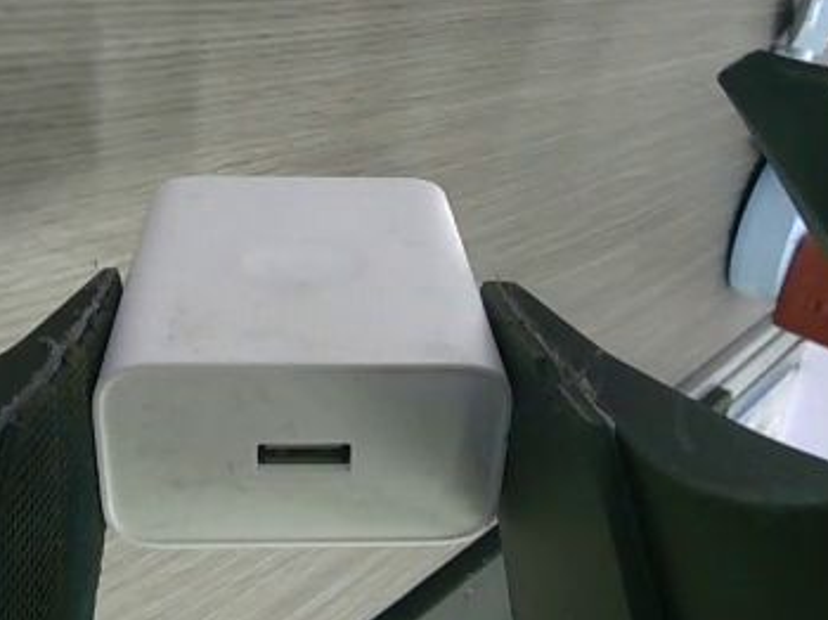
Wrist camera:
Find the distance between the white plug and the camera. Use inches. 4.3
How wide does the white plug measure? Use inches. 1.9
